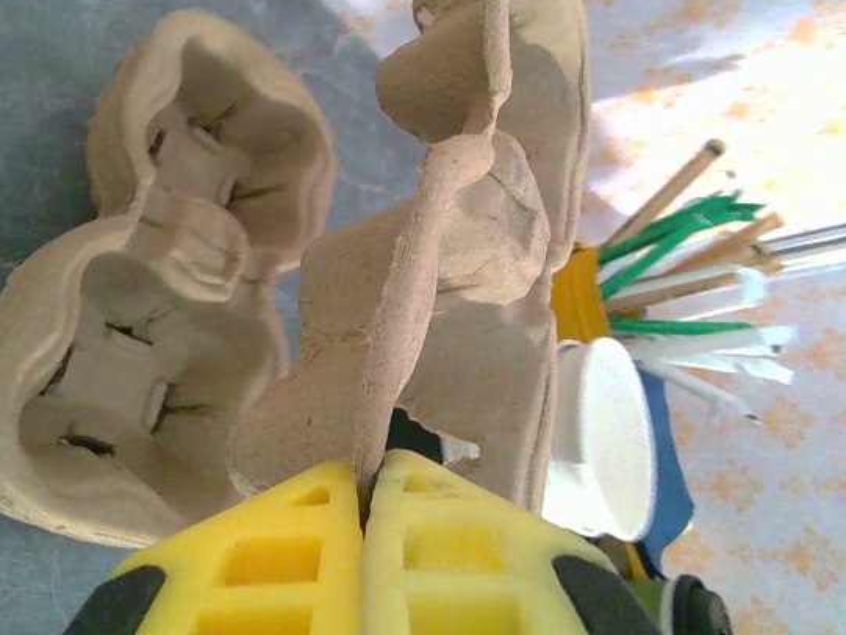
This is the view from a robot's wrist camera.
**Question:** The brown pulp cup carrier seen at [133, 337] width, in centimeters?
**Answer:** 9.4 centimetres

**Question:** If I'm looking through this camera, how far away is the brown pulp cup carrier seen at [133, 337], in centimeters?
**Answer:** 25.1 centimetres

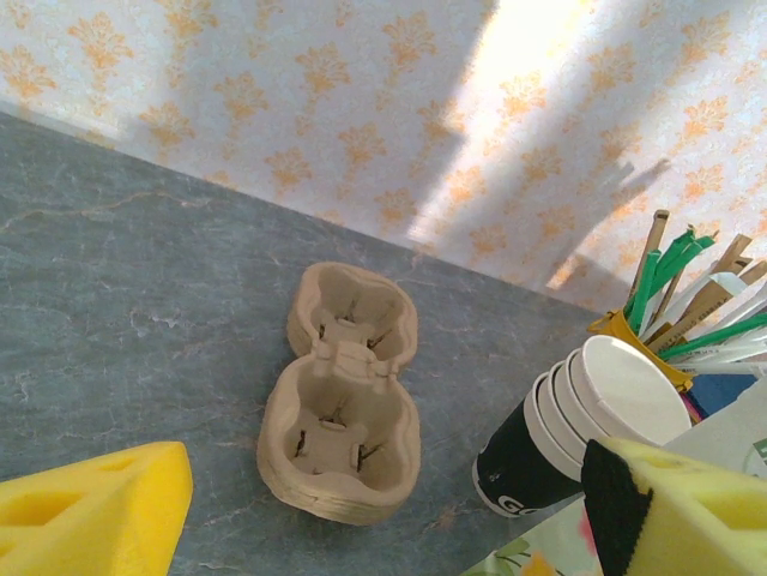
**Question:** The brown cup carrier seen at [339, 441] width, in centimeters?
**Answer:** 10.2 centimetres

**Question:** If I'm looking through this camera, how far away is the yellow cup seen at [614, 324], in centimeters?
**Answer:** 49.6 centimetres

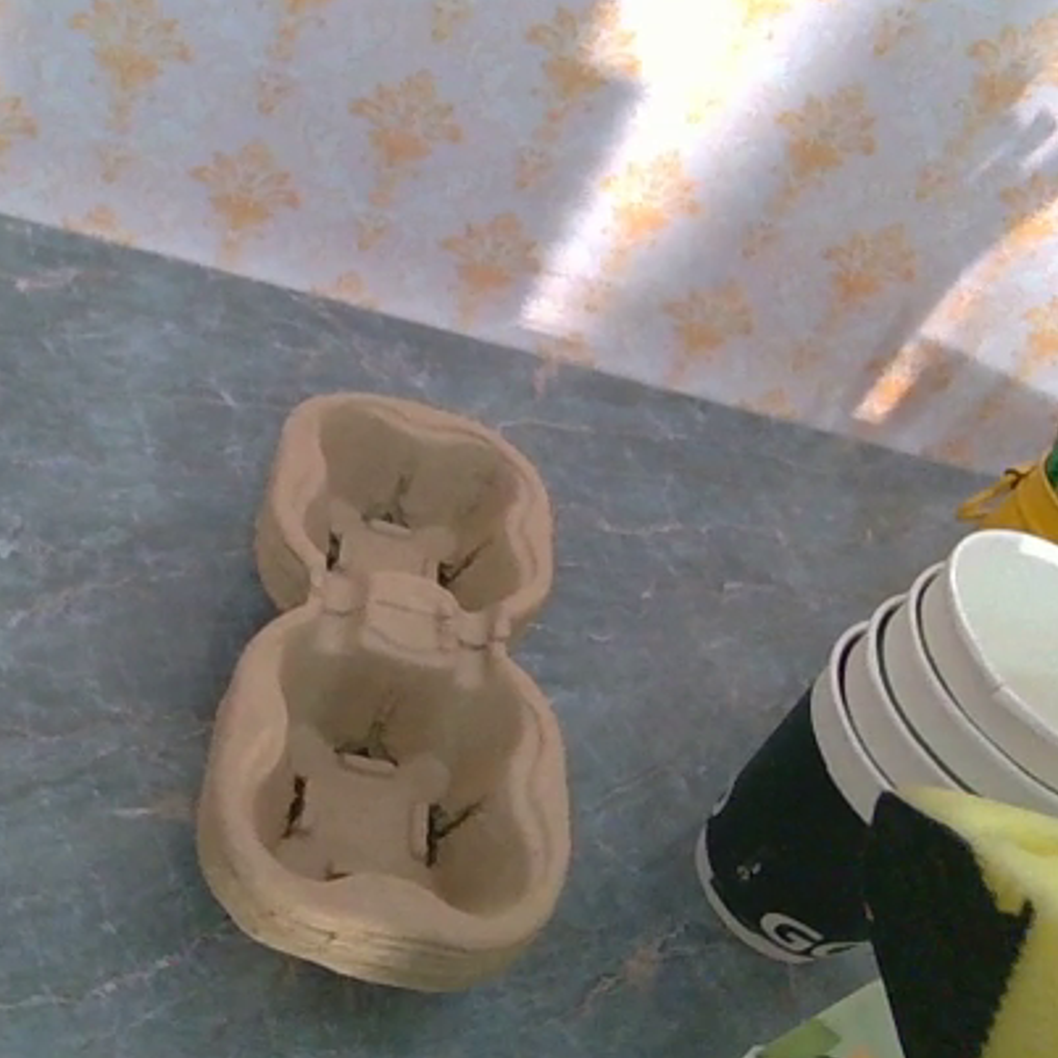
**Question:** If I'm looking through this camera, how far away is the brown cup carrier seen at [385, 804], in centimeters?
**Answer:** 33.6 centimetres

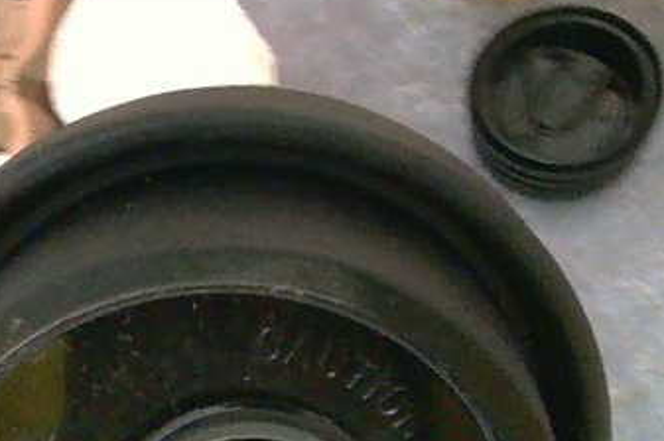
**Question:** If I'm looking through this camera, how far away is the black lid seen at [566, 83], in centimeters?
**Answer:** 38.4 centimetres

